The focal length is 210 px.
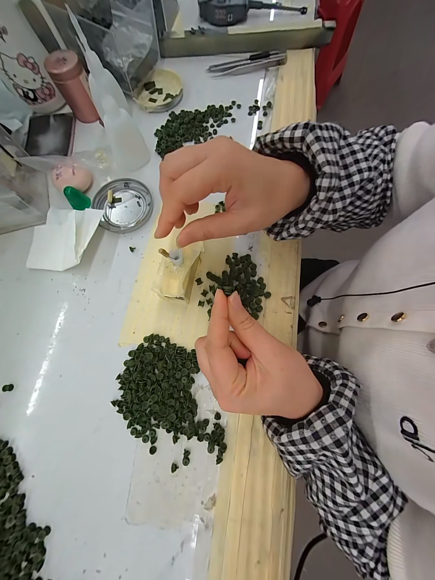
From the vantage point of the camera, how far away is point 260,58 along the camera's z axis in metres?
0.344

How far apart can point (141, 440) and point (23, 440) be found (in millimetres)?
125

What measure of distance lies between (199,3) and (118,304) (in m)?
0.526

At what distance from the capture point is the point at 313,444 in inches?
6.03

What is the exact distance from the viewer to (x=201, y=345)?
0.564 feet

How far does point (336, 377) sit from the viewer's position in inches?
7.22

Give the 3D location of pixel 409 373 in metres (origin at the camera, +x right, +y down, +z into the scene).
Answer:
(0.148, 0.065, 0.165)

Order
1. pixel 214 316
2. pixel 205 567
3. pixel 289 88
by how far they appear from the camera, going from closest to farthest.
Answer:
1. pixel 214 316
2. pixel 205 567
3. pixel 289 88

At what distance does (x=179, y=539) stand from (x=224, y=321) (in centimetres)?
21.9

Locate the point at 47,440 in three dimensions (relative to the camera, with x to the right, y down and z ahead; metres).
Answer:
(-0.177, 0.157, 0.222)

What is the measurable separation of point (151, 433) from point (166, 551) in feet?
0.326

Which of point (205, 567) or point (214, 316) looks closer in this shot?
point (214, 316)

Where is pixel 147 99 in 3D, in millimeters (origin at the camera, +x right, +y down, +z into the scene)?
(-113, -303, 341)

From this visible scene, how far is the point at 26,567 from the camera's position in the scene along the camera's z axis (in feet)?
0.629

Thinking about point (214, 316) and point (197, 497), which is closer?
point (214, 316)

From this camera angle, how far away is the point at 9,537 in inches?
7.75

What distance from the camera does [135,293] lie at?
0.857 ft

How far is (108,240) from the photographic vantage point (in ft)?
0.907

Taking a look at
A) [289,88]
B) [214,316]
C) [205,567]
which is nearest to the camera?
[214,316]

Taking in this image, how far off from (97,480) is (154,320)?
0.547ft

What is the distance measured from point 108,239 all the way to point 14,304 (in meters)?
0.136

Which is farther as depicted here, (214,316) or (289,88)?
(289,88)

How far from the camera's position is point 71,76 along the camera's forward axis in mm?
281
